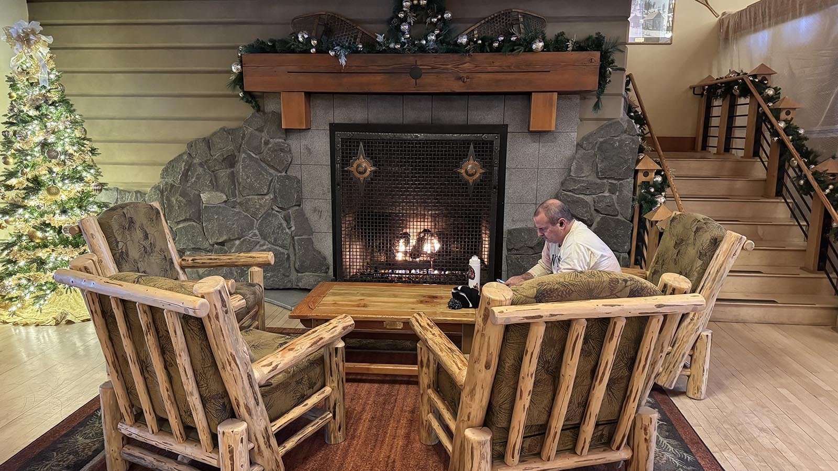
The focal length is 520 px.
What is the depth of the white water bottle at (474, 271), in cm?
284.2
